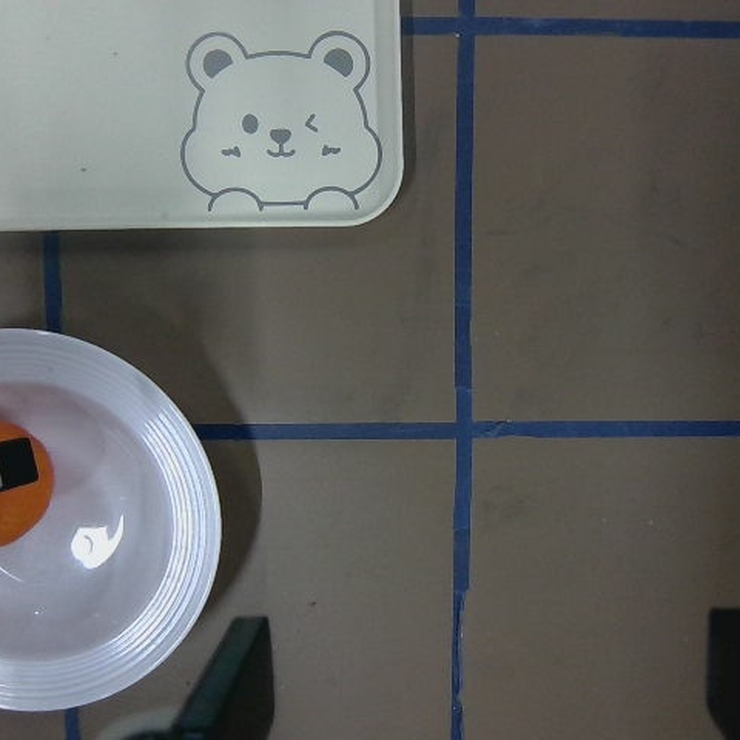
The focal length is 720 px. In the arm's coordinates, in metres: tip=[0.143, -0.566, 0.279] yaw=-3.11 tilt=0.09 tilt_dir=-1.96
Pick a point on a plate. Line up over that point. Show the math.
Plate: pixel (56, 617)
Where the gripper would land: (437, 449)
Gap right in the image ≈ -0.232 m
Gap up in the image ≈ -0.093 m
Image right, in the arm's axes = (cos(yaw), sin(yaw)) = (cos(-3.11), sin(-3.11)) = (-1.000, -0.032)
Image up, in the arm's axes = (-sin(yaw), cos(yaw)) = (0.032, -1.000)
Move = gap right × image right + gap up × image up = -0.232 × (-1.000, -0.032) + (-0.093) × (0.032, -1.000) = (0.229, 0.100) m
Target = tip + move = (0.143, -0.566) + (0.229, 0.100) = (0.372, -0.466) m
Length of the move = √(0.229² + 0.100²) = 0.250 m
Lined up to begin with (within 0.02 m)? 0.250 ≥ 0.02, so no
